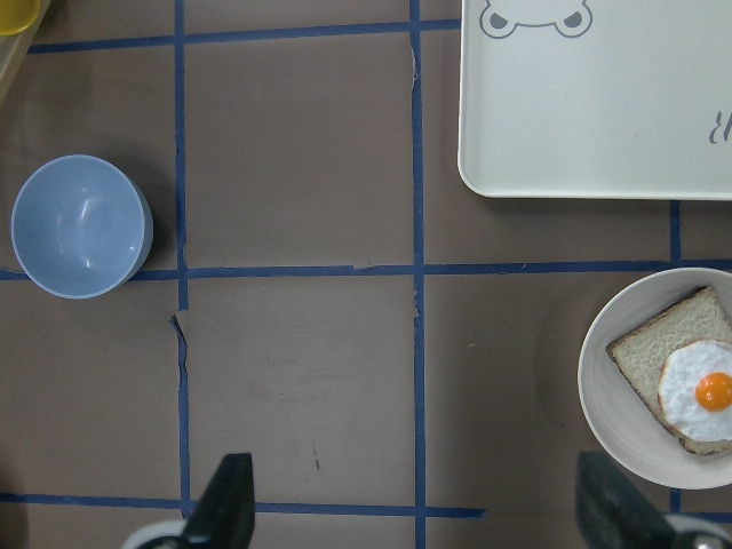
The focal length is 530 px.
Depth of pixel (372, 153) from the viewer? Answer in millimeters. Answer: 523 millimeters.
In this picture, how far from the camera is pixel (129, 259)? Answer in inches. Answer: 21.1 inches.
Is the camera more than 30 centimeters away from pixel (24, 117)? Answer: Yep.
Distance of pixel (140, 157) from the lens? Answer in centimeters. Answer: 54.5 centimeters.
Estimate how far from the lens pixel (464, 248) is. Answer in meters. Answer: 0.516 meters.
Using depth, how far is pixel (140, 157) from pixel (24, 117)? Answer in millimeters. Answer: 135 millimeters.
